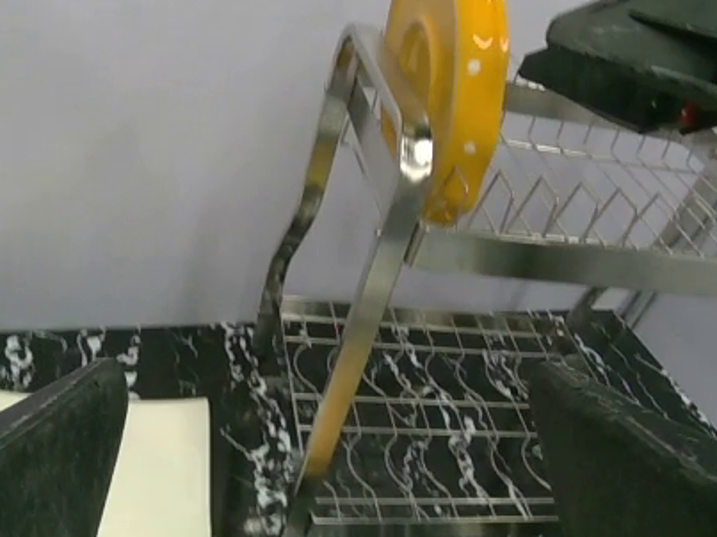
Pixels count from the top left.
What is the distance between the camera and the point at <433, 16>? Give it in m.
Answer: It's about 0.431 m away.
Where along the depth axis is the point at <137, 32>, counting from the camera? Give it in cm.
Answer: The depth is 57.7 cm.
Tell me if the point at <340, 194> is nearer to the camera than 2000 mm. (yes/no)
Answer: Yes
